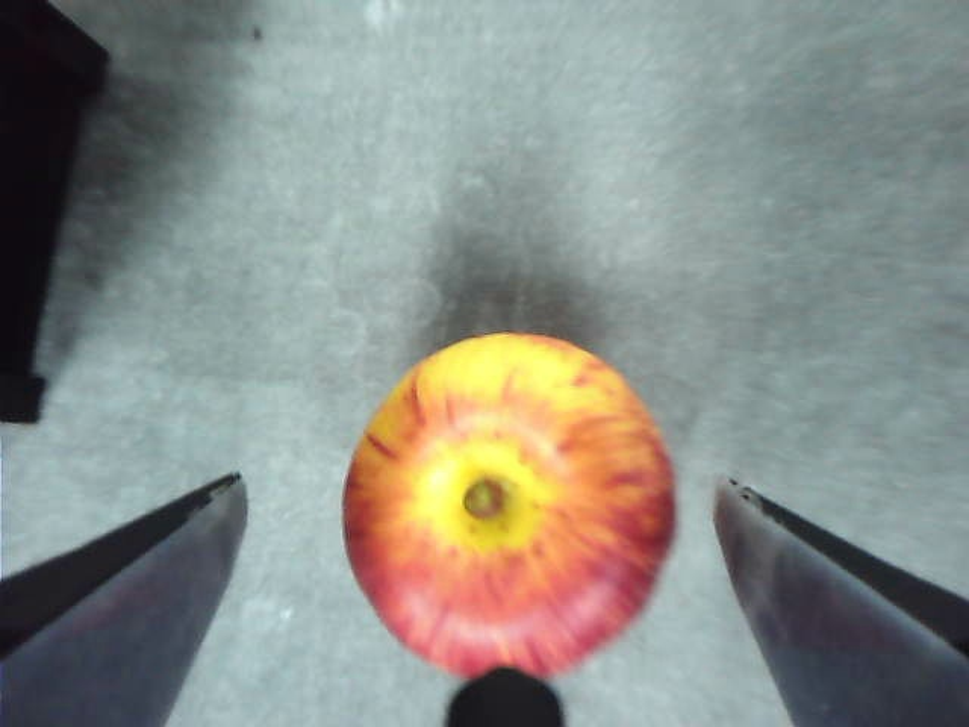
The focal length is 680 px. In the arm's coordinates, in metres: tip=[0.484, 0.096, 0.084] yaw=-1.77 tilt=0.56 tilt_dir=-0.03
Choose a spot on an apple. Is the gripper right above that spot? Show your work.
Apple: pixel (507, 500)
Going straight down, the gripper lands at: (495, 493)
Gap right in the image ~ 0.002 m
Gap up in the image ~ -0.002 m
Image right, in the arm's axes = (cos(yaw), sin(yaw)) = (cos(-1.77), sin(-1.77)) = (-0.198, -0.980)
Image up, in the arm's axes = (-sin(yaw), cos(yaw)) = (0.980, -0.198)
Move = gap right * image right + gap up * image up = 0.002 * (-0.198, -0.980) + (-0.002) * (0.980, -0.198) = (-0.002, -0.002) m
New position = tip + move = (0.484, 0.096) + (-0.002, -0.002) = (0.482, 0.094) m
Distance to move = sqrt((-0.002)**2 + (-0.002)**2) = 0.003 m
Lined up (within 0.02 m)? 0.003 < 0.02, so yes
